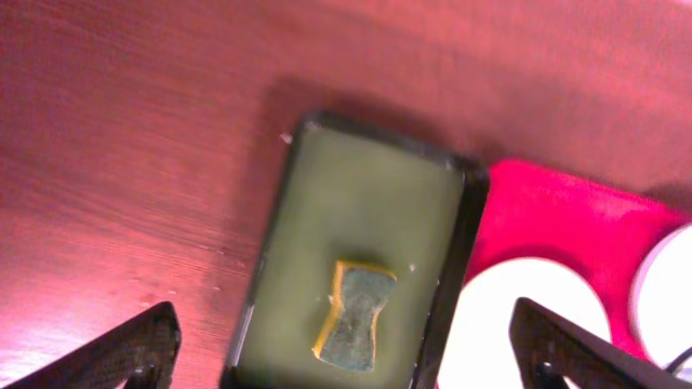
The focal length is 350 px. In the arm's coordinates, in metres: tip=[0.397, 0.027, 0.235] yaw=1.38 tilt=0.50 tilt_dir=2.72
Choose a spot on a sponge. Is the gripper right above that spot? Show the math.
Sponge: at (363, 281)
Going straight down, the gripper lands at: (314, 237)
Offset right in the picture: about 0.044 m
Offset up in the picture: about -0.039 m
Picture right, in the arm's axes = (cos(yaw), sin(yaw)) = (cos(1.38), sin(1.38)) = (0.190, 0.982)
Picture up, in the arm's axes = (-sin(yaw), cos(yaw)) = (-0.982, 0.190)
Move = offset right * picture right + offset up * picture up = 0.044 * (0.190, 0.982) + (-0.039) * (-0.982, 0.190) = (0.047, 0.036) m
Goal = tip + move = (0.397, 0.027) + (0.047, 0.036) = (0.444, 0.063) m
Length of the move = sqrt(0.047^2 + 0.036^2) = 0.059 m
Lined up (within 0.02 m)? 0.059 >= 0.02, so no
